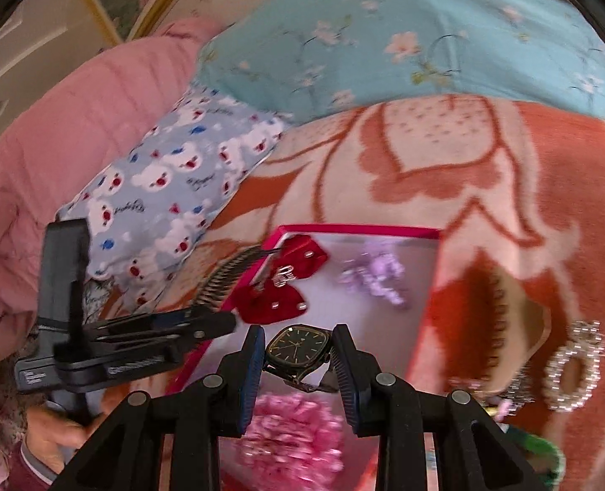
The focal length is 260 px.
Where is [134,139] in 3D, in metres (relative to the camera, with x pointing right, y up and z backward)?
(-0.381, 0.252, -0.465)

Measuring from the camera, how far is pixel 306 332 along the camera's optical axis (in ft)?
0.400

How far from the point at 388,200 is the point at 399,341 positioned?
0.646 feet

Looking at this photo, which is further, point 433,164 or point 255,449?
point 433,164

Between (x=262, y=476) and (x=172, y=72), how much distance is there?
2.625ft

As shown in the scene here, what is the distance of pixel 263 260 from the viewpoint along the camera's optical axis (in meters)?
0.330

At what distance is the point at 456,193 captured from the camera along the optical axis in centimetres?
28.0

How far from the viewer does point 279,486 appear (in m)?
0.117

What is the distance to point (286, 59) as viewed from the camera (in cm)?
44.3

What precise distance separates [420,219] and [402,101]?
0.810ft

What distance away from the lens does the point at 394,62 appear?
35.2 cm

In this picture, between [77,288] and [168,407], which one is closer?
[168,407]

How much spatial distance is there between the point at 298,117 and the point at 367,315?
499mm

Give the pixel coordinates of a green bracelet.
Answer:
[542,451]

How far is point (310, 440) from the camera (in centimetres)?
13.3

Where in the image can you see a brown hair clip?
(517, 313)

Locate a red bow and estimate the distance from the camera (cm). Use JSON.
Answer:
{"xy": [286, 280], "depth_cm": 28.8}

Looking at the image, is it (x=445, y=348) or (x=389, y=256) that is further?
(x=389, y=256)

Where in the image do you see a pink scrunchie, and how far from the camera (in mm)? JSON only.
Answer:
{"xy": [291, 443], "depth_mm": 134}

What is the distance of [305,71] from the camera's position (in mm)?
449

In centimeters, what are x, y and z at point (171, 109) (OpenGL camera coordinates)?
(-32.5, 35.0, -52.2)

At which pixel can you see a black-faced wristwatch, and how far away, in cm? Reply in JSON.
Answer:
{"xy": [297, 346], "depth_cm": 11.5}
